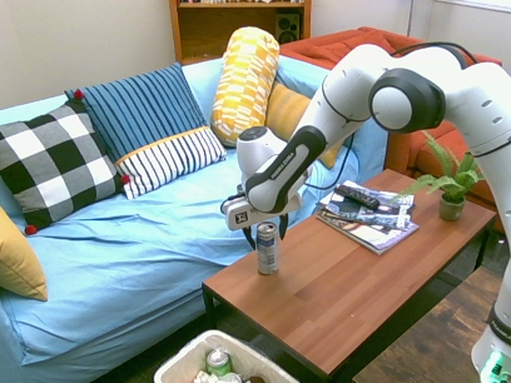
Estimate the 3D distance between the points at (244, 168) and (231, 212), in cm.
12.8
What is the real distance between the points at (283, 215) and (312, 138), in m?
0.40
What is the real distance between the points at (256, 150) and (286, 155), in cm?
15.0
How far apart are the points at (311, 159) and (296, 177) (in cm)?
5.4
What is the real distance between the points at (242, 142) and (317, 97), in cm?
23.9
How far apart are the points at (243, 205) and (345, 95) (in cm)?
43.6
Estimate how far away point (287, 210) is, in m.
1.28
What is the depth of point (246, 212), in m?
1.23
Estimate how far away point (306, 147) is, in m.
0.95
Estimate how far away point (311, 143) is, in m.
0.94
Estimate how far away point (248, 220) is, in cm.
124.9
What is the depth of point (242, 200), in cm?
121.7
